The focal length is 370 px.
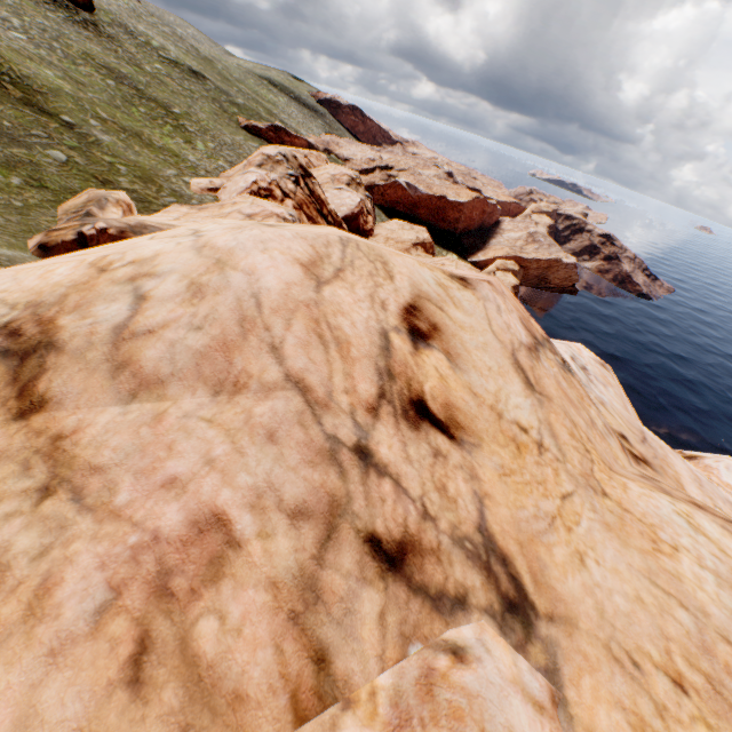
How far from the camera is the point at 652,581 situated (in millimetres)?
4551

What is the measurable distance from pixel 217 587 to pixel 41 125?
42.3 m

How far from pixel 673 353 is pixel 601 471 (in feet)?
283

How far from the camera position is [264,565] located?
9.32 feet

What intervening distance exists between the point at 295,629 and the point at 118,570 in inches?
51.9

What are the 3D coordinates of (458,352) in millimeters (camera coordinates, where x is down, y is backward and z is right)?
(-213, -5934, 1493)

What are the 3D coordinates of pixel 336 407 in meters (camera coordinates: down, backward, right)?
(0.46, -4.00, -0.32)

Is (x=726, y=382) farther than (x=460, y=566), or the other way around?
(x=726, y=382)

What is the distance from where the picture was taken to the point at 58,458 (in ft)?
10.0

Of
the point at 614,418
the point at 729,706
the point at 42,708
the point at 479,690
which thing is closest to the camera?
the point at 42,708

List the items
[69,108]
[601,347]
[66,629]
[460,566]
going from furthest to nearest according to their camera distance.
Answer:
[601,347], [69,108], [460,566], [66,629]

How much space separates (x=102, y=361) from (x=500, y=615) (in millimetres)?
4417

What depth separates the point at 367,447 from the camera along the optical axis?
3818mm

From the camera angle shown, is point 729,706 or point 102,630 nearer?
point 102,630

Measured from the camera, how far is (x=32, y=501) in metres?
2.80

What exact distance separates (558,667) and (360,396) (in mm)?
3045

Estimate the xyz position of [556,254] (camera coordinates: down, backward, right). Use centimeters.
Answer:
(-2422, -7950, 4136)

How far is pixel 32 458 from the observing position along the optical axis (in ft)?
9.96

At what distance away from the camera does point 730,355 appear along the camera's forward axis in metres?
79.7

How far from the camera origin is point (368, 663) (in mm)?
2674

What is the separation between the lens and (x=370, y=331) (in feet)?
16.6

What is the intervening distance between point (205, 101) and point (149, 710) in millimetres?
75398

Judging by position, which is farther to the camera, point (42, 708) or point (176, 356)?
point (176, 356)
